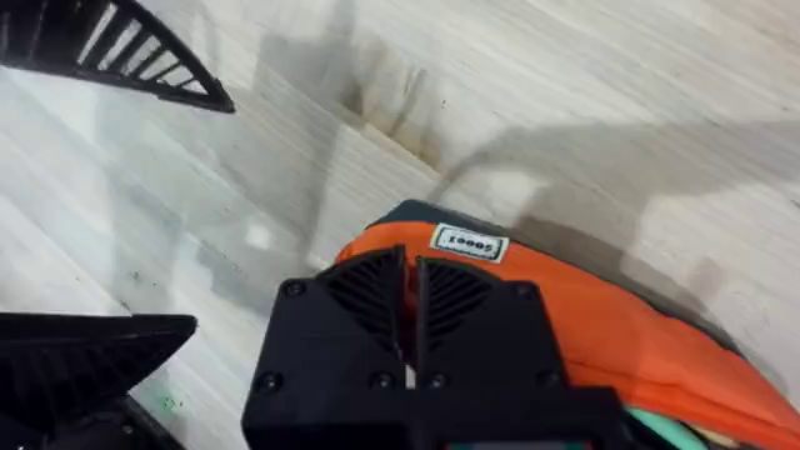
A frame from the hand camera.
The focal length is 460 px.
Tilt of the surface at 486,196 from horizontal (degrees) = 0
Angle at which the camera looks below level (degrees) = 72
